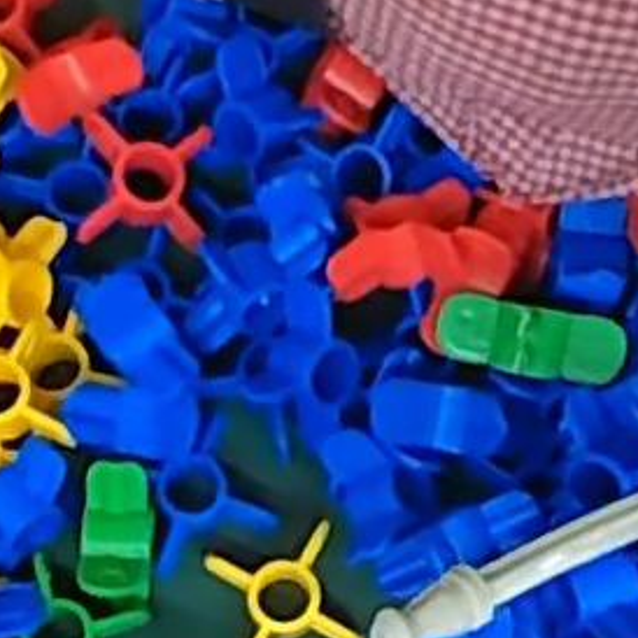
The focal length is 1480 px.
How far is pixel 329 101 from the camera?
0.492 m

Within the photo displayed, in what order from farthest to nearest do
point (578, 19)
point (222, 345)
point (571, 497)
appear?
point (222, 345), point (571, 497), point (578, 19)

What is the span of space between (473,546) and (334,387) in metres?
0.066

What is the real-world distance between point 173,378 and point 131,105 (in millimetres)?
100

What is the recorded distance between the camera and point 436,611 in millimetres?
363

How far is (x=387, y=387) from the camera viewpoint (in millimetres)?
457

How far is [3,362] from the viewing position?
460 mm

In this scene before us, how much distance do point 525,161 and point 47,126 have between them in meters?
0.160

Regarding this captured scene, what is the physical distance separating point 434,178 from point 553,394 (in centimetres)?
8.3

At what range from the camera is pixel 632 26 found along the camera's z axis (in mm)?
385

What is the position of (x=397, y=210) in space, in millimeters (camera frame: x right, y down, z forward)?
(24, -33, 468)

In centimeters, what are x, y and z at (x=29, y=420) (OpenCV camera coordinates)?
(-8.8, 3.1, 45.0)

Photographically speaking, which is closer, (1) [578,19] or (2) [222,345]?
(1) [578,19]

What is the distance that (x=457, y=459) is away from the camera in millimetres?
462

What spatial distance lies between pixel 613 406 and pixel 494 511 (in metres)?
0.048

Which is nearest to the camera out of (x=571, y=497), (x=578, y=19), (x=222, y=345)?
(x=578, y=19)

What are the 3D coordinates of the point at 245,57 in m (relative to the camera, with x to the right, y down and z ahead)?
(-0.024, -0.086, 0.504)

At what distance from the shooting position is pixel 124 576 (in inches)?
17.21

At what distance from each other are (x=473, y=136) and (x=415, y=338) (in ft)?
0.219

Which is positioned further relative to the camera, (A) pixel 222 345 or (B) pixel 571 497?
(A) pixel 222 345

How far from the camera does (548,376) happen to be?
0.455 metres

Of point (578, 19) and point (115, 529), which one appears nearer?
point (578, 19)

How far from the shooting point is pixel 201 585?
46.8 cm
